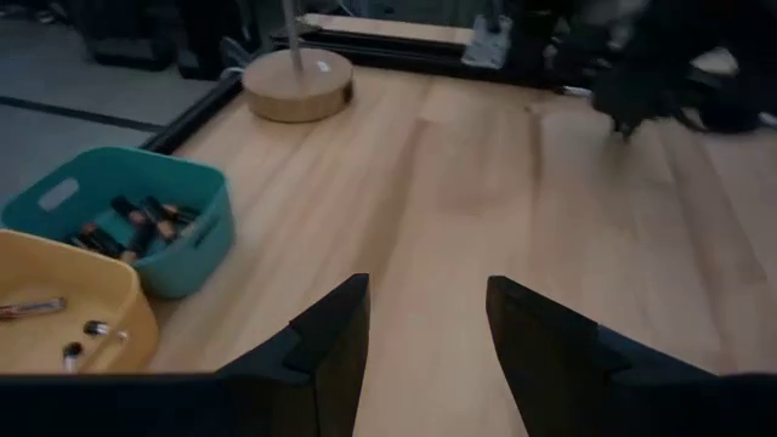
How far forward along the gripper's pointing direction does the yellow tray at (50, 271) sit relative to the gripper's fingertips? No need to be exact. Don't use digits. One hundred sixty millimetres
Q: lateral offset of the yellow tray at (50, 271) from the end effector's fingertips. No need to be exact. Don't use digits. Two hundred sixty-two millimetres left
